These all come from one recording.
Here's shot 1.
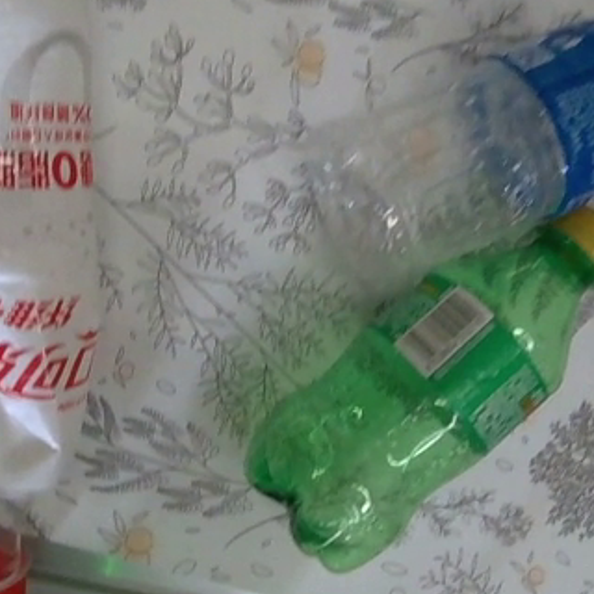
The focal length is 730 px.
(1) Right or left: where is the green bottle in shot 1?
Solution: right
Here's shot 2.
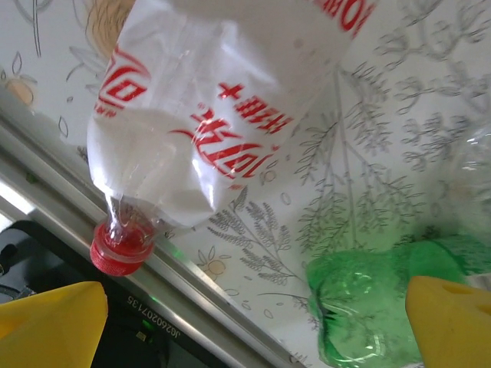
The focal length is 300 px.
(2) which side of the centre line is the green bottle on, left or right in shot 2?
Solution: right
